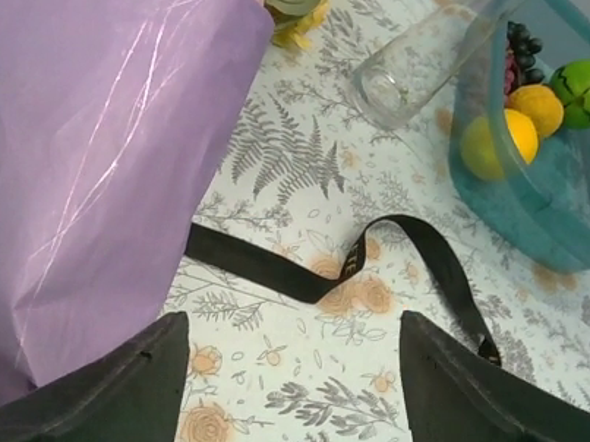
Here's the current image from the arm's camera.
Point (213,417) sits 321 millimeters from the camera.
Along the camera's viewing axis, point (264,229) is 401 millimeters out.
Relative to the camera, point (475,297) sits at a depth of 500 millimeters.
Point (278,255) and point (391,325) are 109 millimeters apart.
